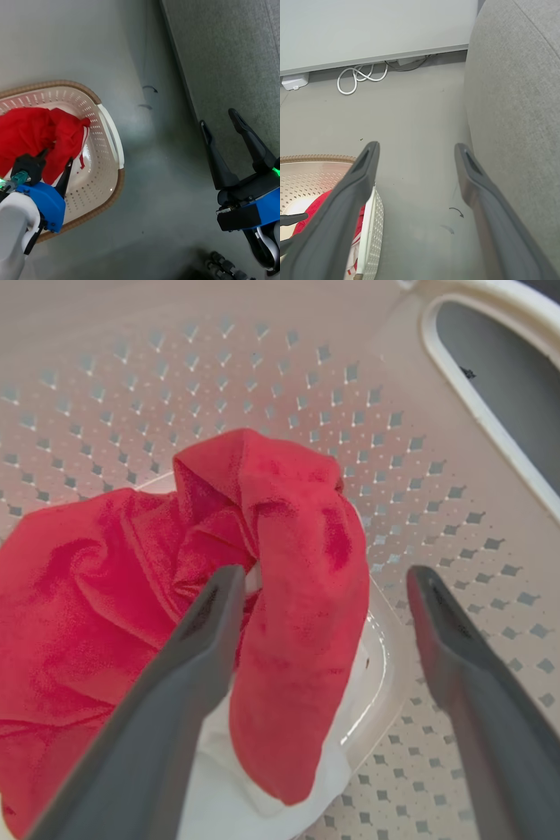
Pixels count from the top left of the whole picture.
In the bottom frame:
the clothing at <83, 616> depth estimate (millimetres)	199
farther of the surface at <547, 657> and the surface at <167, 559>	surface at <167, 559>
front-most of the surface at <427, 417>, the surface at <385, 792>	surface at <427, 417>
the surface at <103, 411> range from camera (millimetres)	183
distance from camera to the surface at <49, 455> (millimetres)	189
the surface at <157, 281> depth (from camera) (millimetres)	142
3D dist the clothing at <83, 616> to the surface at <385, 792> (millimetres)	153
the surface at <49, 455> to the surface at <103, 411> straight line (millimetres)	29
